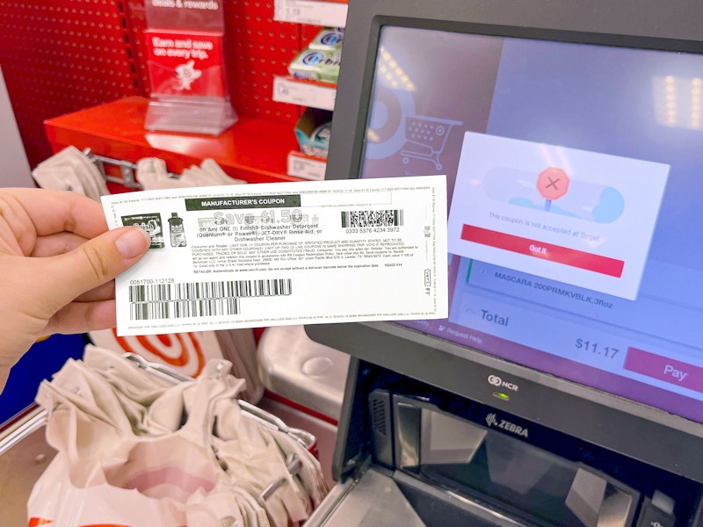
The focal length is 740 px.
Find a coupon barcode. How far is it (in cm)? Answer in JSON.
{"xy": [198, 298], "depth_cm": 40.1}
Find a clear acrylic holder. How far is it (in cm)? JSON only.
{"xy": [190, 114], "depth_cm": 85.9}
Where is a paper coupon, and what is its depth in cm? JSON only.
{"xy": [284, 255], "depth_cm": 39.7}
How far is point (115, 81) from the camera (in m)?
1.04
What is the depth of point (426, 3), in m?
0.40
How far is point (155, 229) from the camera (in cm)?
40.2
